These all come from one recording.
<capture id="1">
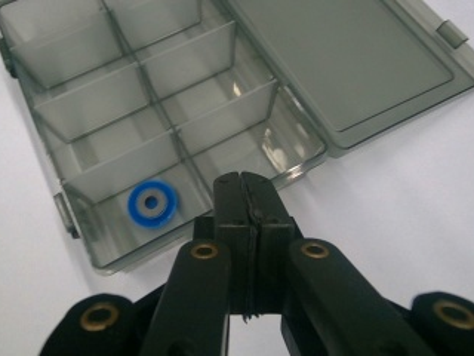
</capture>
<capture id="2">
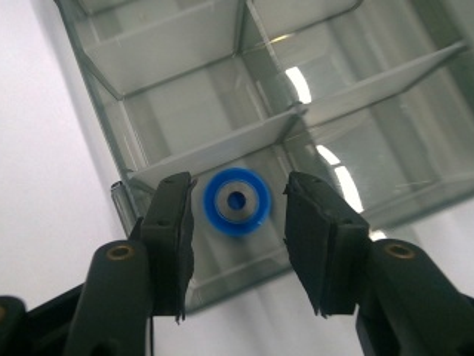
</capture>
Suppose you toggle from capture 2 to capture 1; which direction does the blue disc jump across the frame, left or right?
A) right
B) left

B)

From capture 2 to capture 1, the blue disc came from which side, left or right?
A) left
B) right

B)

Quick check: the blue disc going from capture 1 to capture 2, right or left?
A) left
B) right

B)

